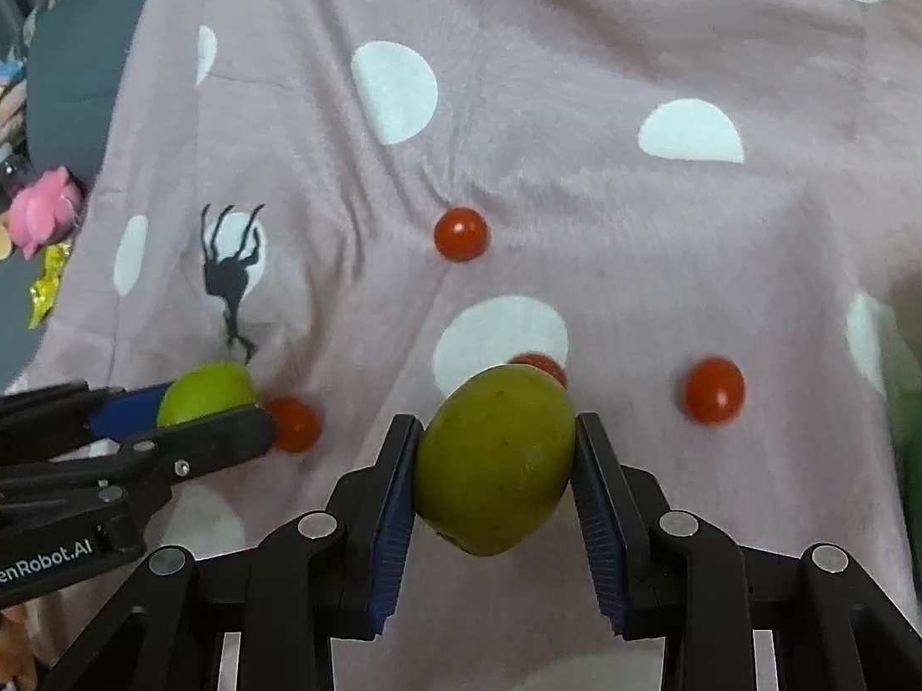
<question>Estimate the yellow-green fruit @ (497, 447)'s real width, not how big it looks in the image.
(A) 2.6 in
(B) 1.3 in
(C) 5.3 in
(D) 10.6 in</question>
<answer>(B)</answer>
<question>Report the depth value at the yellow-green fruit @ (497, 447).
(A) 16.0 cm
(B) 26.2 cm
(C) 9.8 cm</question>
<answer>(C)</answer>
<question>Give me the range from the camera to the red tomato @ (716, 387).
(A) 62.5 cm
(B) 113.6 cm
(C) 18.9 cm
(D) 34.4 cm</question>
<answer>(C)</answer>
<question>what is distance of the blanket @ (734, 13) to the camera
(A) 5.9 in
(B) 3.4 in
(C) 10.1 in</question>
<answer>(C)</answer>
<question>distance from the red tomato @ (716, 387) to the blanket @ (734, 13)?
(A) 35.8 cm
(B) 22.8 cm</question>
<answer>(B)</answer>
